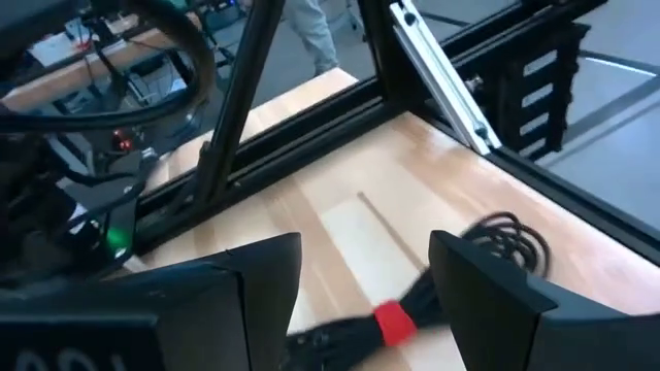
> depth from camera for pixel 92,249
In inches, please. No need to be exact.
12
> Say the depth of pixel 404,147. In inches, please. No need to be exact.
12
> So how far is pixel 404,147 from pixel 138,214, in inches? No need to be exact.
11
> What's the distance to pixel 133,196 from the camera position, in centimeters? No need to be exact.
35
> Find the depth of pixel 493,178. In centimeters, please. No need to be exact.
25
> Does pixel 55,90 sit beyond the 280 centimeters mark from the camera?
No
